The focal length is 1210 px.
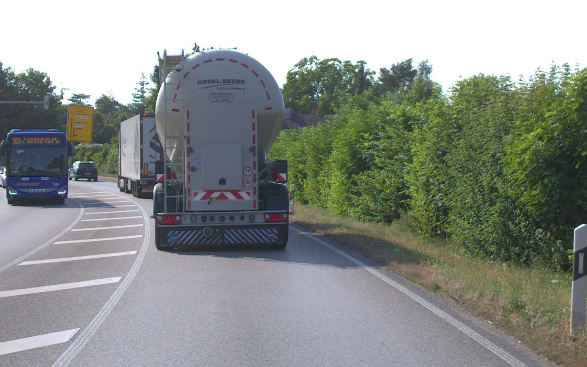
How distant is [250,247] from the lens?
76.8ft

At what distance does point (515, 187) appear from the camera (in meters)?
19.5

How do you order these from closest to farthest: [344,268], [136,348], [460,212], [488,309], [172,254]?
1. [136,348]
2. [488,309]
3. [344,268]
4. [172,254]
5. [460,212]

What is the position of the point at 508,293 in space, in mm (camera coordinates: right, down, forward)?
(2571, 1309, 14391)

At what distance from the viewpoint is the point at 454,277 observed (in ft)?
53.9

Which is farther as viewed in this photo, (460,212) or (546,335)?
(460,212)

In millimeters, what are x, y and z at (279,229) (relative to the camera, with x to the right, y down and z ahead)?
(-263, 831, 22076)

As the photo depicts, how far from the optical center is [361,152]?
35.3 m

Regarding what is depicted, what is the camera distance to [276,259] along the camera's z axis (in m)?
20.3

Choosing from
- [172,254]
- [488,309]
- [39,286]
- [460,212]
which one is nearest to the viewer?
[488,309]

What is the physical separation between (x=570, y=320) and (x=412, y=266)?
6.82 meters

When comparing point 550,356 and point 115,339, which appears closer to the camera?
point 550,356

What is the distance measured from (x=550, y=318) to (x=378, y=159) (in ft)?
74.5

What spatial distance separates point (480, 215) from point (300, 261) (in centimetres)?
365

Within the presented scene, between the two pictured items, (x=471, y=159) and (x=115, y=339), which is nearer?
(x=115, y=339)

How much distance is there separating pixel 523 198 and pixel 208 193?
6.10m

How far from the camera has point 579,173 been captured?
694 inches

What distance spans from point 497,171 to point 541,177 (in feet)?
8.86

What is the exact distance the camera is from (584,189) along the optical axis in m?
17.6

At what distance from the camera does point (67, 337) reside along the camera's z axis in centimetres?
1094

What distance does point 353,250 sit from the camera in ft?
73.5

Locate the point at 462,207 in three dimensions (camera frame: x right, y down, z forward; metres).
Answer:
(3.27, 0.47, 23.23)

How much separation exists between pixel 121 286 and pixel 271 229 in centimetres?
653
